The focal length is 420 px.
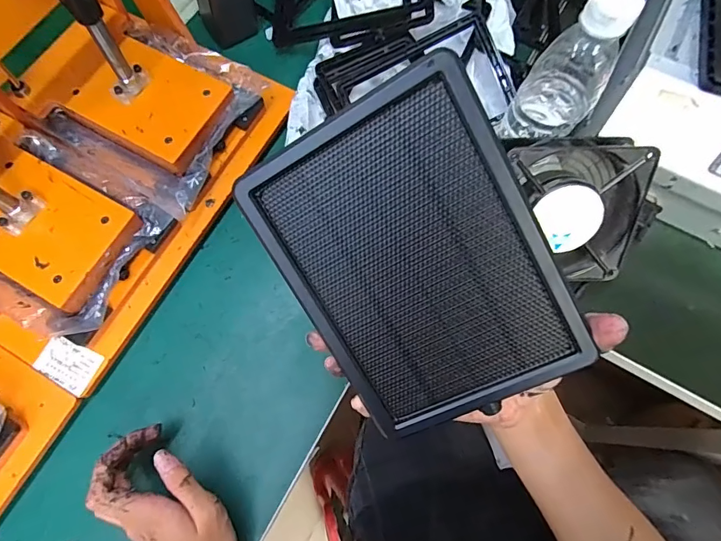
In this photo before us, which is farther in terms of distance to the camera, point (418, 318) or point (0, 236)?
point (0, 236)

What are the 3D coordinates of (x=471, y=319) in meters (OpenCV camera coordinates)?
(0.056, 0.025, 0.220)

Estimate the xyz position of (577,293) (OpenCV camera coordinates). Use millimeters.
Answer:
(202, 22, 414)

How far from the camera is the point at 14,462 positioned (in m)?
0.34

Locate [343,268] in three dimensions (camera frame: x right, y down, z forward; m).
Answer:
(-0.010, -0.001, 0.217)

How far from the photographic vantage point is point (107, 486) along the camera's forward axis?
0.28 m

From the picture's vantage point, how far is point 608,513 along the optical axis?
30.6 centimetres

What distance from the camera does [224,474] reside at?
36.8 cm

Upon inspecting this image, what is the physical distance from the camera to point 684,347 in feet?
1.38

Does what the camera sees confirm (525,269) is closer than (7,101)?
Yes

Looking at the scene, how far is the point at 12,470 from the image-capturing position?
333mm

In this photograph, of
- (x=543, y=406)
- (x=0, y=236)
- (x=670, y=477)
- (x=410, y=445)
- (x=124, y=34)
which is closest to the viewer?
(x=543, y=406)

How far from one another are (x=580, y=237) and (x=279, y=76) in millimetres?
385

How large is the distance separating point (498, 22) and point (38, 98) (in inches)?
19.36

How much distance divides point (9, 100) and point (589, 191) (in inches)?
20.76

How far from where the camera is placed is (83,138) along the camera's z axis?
399 mm

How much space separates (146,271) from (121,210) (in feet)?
0.20

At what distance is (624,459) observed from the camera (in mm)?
730

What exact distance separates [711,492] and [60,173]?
2.917 ft

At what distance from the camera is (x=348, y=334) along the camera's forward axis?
8.68 inches

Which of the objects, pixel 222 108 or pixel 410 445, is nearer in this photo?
pixel 222 108

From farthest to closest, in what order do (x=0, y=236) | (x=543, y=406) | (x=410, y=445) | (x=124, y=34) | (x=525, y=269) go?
(x=410, y=445) → (x=124, y=34) → (x=0, y=236) → (x=543, y=406) → (x=525, y=269)

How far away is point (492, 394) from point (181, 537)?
24.3 cm
